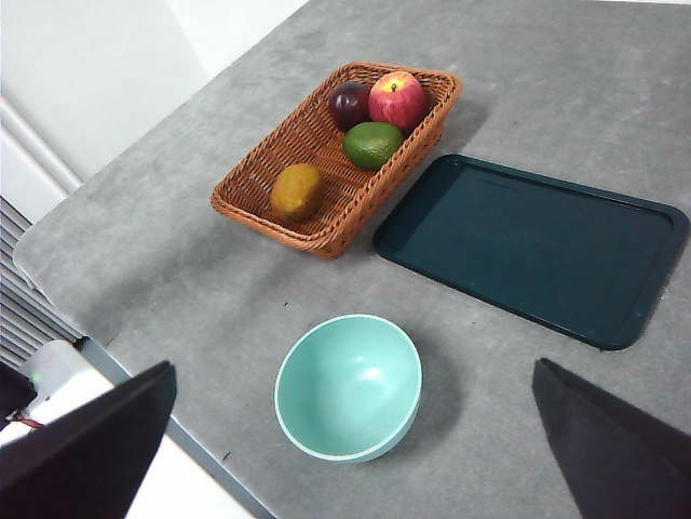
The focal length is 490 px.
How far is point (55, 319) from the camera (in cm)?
154.2
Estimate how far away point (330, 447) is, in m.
0.38
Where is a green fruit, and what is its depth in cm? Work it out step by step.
Position in the image: (373, 144)
Opposite edges: (351, 162), (390, 123)
Apparent size = sqrt((390 - 351)^2 + (162 - 123)^2) = 55 px
Actual size ≈ 6.2 cm
Depth = focal length * actual size / apparent size = 490 * 6.2 / 55 = 55.2 cm
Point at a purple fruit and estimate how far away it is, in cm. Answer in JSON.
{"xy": [348, 105], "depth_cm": 60.0}
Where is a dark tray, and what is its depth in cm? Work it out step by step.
Position in the image: (531, 247)
Opposite edges: (414, 186), (663, 289)
Apparent size = sqrt((663 - 414)^2 + (289 - 186)^2) = 269 px
Actual size ≈ 26.7 cm
Depth = focal length * actual size / apparent size = 490 * 26.7 / 269 = 48.6 cm
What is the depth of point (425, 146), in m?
0.57
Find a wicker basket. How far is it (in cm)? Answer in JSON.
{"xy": [251, 174], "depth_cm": 59.7}
